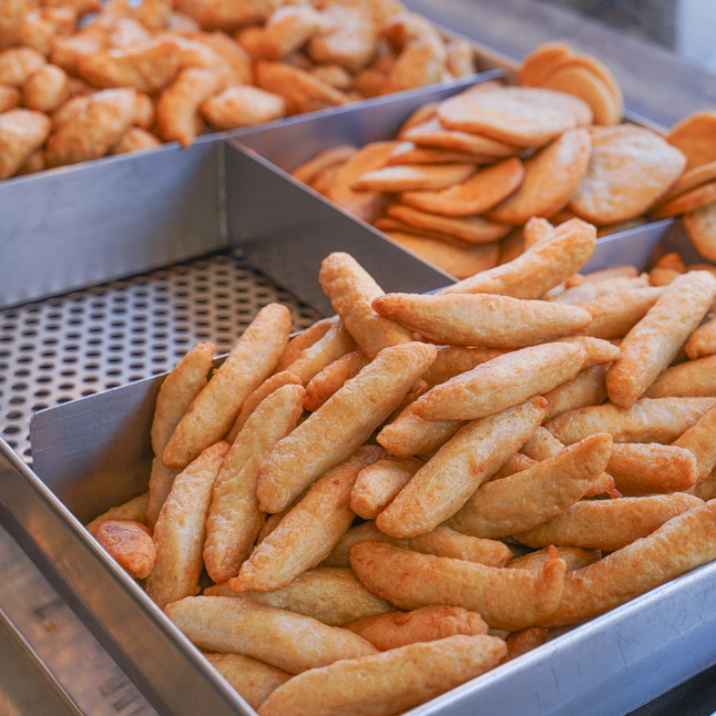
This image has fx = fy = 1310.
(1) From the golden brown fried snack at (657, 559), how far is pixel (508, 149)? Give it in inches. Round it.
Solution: 12
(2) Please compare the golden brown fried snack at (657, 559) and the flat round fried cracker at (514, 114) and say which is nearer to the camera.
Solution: golden brown fried snack
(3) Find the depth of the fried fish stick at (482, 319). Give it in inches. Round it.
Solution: 21
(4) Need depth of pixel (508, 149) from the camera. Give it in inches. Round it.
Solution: 29
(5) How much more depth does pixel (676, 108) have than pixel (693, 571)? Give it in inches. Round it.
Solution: 14
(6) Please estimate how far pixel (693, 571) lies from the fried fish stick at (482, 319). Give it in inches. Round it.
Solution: 5
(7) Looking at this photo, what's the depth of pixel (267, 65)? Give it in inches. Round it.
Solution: 34
